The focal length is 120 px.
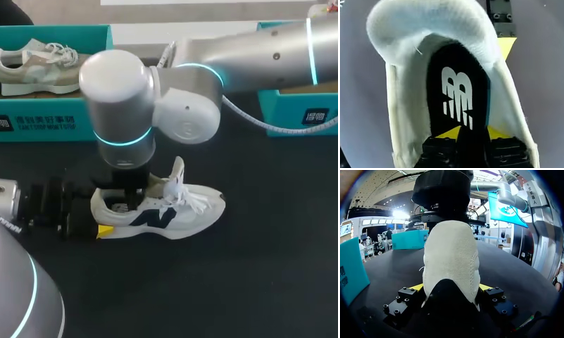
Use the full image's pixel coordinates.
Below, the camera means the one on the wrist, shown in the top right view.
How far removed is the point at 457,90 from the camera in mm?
104

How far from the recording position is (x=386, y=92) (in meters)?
0.158

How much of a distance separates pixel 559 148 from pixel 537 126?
0.094 m

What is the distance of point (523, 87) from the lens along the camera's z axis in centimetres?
13.2

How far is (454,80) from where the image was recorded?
103mm

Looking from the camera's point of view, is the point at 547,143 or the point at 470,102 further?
the point at 547,143

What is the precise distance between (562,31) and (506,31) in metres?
0.156

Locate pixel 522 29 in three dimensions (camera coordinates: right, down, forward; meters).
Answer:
(0.096, -0.078, 0.129)

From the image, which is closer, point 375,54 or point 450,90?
point 450,90

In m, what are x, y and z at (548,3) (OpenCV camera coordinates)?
(0.165, -0.151, 0.117)

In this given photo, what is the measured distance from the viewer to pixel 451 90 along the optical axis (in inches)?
4.20

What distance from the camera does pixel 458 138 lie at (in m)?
0.087

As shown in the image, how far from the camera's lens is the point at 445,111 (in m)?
0.114

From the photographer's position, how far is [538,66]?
0.128 m

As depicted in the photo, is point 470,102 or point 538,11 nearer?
point 470,102

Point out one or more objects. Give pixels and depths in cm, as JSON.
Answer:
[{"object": "black insole", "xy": [455, 92], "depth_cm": 10.5}]

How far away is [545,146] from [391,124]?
21.8cm

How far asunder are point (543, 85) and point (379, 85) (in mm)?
246
